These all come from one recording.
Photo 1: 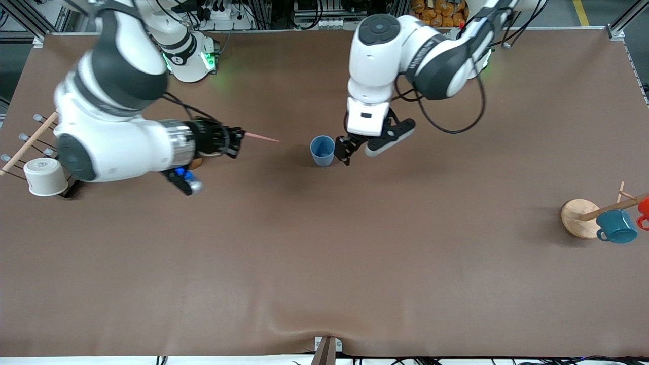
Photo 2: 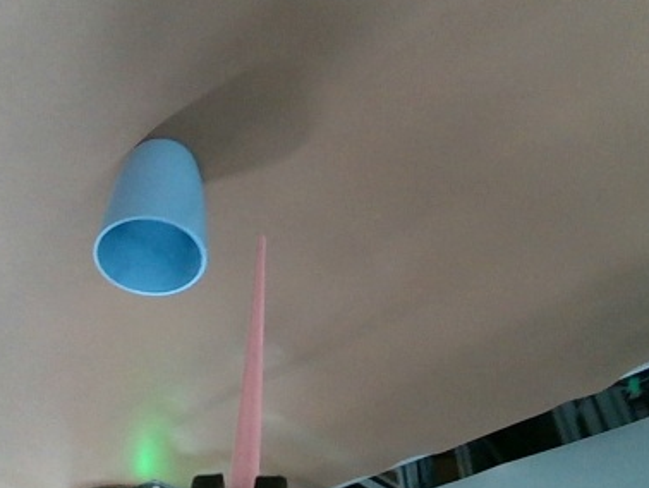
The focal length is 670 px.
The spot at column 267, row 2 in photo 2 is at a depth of 44.2 centimeters.
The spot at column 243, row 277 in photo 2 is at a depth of 63.3 centimeters.
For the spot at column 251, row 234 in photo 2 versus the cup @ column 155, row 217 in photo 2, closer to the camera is the cup @ column 155, row 217 in photo 2.
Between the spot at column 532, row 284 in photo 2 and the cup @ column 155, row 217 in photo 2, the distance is 40.8 centimeters.
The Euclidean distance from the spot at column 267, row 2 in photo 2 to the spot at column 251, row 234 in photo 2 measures 21.6 centimeters.
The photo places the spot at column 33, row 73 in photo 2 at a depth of 46.3 centimeters.
